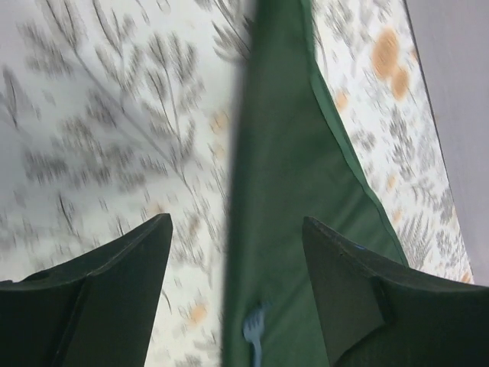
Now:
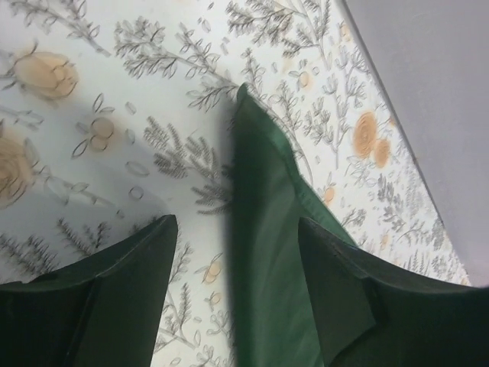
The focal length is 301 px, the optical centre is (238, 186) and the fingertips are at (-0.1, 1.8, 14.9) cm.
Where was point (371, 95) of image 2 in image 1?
[397, 14]
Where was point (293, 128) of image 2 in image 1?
[315, 11]
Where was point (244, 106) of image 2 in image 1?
out of view
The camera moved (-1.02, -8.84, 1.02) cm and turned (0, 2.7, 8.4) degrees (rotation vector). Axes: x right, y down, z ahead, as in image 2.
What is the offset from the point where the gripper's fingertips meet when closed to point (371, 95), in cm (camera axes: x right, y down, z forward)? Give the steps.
Match in image 1: (397, 14)
Lens distortion: small
Without the rotation = (397, 14) rotated by (0, -2.7, -8.4) degrees = (353, -2)
Disparity in y = -2 - 95 = -97 px
Pixels from centre = -2 - 186 = -188 px
Depth = (focal length · move down - pixels from centre · move ahead) / disparity = (301 · (-8.84) - (-188) · 1.02) / (-97) = (-2660.84 - (-191.76)) / (-97) = -2469.08 / (-97) = 25.5 cm
Right of the camera ≈ 11.4 cm
Down from the camera ≈ -7.8 cm
Offset = (right, down, depth) - fingertips = (11.4, -7.8, 25.5) - (-0.1, 1.8, 14.9) = (11.5, -9.6, 10.6) cm
Would closing now pinch that exact spot? no
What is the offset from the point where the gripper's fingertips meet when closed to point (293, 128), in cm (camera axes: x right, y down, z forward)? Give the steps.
Match in image 1: (315, 11)
Lens distortion: small
Without the rotation = (315, 11) rotated by (0, -2.7, -8.4) degrees = (274, 4)
Disparity in y = 4 - 128 = -124 px
Pixels from centre = 4 - 186 = -182 px
Depth = (focal length · move down - pixels from centre · move ahead) / disparity = (301 · (-8.84) - (-182) · 1.02) / (-124) = (-2660.84 - (-185.64)) / (-124) = -2475.2 / (-124) = 20.0 cm
Right of the camera = (x - centre x) · depth / focal length = (293 - 238) · 20.0 / 301 = 3.7 cm
Down from the camera = (y - centre y) · depth / focal length = (128 - 186) · 20.0 / 301 = -3.9 cm
Offset = (right, down, depth) - fingertips = (3.7, -3.9, 20.0) - (-0.1, 1.8, 14.9) = (3.8, -5.7, 5.1) cm
Would closing now pinch that exact spot? no
